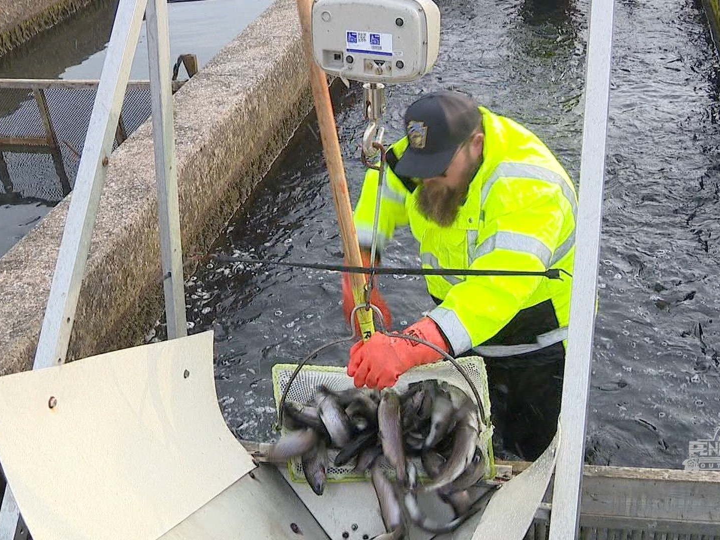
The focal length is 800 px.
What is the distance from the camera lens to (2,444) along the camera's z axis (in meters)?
2.45

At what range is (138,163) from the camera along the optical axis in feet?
21.3

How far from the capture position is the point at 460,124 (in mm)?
3477

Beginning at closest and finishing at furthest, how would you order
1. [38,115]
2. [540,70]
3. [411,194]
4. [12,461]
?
1. [12,461]
2. [411,194]
3. [38,115]
4. [540,70]

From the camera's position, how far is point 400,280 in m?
6.67

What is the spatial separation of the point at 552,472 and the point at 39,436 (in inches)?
63.9

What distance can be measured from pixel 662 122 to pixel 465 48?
3.47 meters

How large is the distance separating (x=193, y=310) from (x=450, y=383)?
10.9 ft

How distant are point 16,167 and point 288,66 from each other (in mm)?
3166

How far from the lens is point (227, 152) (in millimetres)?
7344

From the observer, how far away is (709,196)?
294 inches

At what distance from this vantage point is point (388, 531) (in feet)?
10.6

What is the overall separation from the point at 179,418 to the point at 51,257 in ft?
8.45

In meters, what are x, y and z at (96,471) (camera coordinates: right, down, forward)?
(-0.89, 0.68, 2.74)

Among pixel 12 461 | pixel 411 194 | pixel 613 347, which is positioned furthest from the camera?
pixel 613 347

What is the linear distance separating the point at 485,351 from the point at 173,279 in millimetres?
1633

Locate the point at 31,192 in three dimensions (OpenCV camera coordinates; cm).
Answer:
(-348, -82, 864)

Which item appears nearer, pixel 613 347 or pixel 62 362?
pixel 62 362

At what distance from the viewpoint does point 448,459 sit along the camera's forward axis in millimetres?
3296

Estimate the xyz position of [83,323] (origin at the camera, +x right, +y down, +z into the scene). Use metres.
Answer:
(-1.76, 0.34, 5.19)

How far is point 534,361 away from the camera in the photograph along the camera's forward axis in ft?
13.8

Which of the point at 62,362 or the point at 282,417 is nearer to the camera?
the point at 62,362

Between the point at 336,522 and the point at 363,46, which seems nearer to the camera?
the point at 363,46
